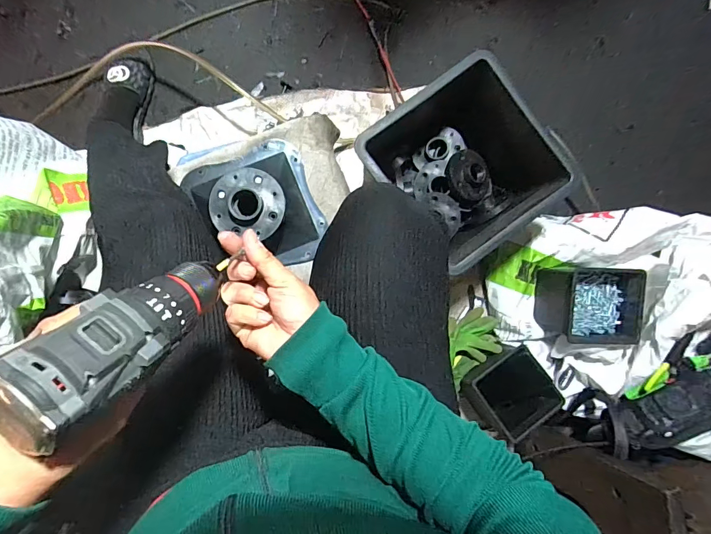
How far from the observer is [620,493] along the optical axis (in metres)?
0.651

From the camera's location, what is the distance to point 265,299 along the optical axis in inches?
13.96

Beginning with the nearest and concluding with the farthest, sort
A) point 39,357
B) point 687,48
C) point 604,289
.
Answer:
point 39,357 < point 604,289 < point 687,48

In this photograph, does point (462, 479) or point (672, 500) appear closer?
point (462, 479)

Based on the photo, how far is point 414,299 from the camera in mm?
454

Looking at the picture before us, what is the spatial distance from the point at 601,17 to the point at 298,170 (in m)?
0.867

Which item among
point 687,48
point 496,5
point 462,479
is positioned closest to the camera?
point 462,479

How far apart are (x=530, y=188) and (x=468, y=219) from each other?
0.381ft

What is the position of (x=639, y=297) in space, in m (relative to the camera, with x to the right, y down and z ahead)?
(0.482, 0.053, 0.733)

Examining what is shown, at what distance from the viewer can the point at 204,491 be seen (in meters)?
0.348

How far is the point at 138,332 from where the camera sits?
0.222m

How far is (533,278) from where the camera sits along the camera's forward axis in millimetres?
815

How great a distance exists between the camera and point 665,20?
3.414 feet

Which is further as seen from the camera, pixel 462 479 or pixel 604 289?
pixel 604 289

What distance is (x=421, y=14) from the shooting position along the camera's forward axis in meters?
0.924

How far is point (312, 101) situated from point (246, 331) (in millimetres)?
634

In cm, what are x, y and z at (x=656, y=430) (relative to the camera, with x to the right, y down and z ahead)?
(48.6, 26.6, 69.9)

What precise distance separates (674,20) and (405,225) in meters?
1.048

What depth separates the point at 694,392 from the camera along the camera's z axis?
27.06 inches

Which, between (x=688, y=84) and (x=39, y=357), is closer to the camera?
(x=39, y=357)

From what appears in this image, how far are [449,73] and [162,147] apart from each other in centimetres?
51.5

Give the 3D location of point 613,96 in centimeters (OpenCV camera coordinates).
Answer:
(57.1, -38.0, 95.4)

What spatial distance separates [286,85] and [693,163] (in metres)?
1.154
